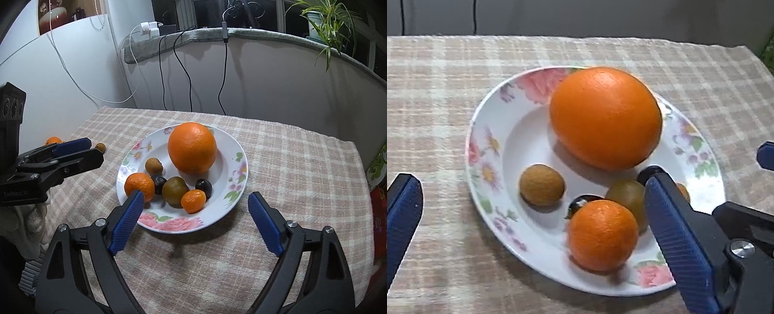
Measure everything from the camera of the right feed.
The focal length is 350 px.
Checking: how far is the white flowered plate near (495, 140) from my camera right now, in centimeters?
21.5 centimeters
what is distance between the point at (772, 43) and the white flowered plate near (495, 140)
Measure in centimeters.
85.3 centimeters
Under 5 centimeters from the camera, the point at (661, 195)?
no
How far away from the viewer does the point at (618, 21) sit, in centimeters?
59.0 centimeters
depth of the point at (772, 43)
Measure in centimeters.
79.6 centimeters
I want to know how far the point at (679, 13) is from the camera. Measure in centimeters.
62.8 centimeters
